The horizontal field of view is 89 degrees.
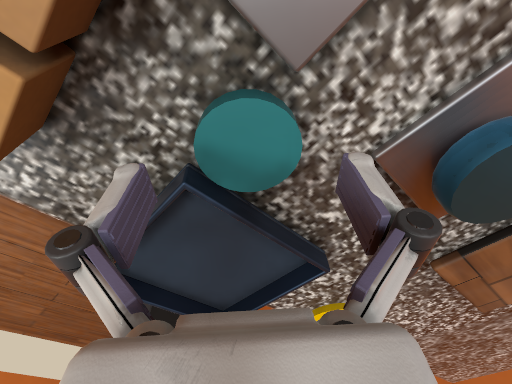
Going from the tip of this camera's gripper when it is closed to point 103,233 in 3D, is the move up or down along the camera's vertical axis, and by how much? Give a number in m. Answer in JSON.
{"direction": "down", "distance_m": 0.023}

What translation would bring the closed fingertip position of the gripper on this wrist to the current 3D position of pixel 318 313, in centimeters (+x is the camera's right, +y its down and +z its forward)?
(8.5, 16.3, 19.9)

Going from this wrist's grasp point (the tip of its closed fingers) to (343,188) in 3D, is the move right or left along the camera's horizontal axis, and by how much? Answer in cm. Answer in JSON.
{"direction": "right", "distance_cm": 4.9}

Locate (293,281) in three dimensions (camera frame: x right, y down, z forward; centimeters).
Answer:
(3.8, 9.0, 26.3)

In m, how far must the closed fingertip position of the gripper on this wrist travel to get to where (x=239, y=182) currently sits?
0.045

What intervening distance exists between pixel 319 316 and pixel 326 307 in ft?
0.055

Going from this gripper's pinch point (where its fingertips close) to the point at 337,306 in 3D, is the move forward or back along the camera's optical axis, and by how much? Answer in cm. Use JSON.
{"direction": "forward", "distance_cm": 19.5}

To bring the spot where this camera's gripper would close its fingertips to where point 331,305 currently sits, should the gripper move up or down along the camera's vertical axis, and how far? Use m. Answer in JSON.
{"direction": "down", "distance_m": 0.152}

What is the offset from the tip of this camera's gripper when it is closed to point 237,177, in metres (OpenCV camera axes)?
(-0.007, -0.002, 0.042)

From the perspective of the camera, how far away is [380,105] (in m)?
0.163

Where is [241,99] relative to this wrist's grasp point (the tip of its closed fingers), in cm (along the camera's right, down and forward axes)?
(-0.3, -4.3, 0.7)

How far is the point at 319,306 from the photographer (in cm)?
33.8

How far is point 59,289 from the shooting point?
5.528 feet

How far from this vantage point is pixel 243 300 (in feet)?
1.001

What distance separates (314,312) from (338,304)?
0.107 ft

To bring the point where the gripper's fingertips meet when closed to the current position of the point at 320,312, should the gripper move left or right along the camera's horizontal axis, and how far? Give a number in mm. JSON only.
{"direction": "right", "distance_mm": 88}

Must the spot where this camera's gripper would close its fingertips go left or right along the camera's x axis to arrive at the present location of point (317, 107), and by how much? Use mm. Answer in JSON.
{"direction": "right", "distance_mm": 43}

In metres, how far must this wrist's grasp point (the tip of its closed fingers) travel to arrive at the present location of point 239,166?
0.037

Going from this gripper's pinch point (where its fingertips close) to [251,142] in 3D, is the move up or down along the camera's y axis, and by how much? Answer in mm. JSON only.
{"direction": "up", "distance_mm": 22}
